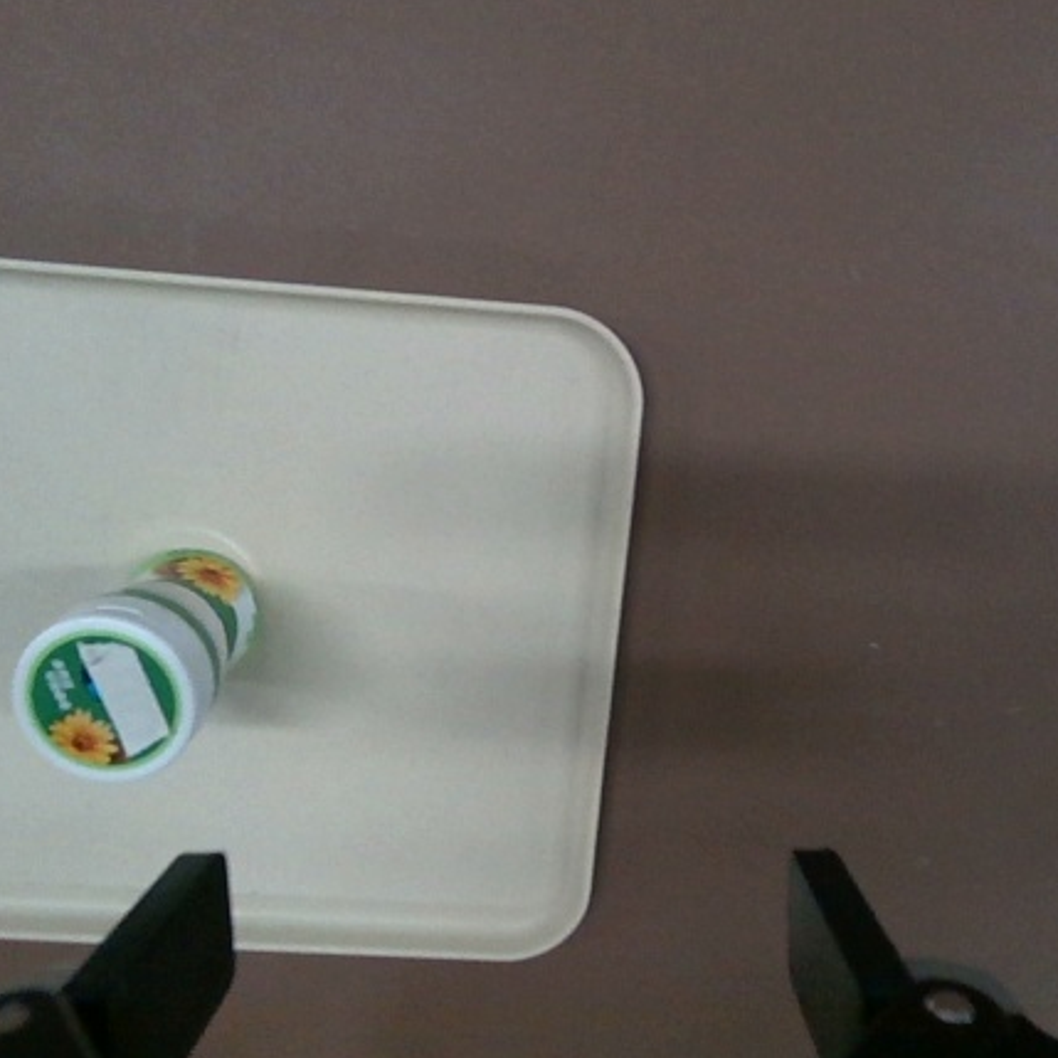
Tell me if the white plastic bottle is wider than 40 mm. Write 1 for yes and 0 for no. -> 1
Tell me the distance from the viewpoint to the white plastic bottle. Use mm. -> 282
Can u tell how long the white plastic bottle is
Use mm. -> 89
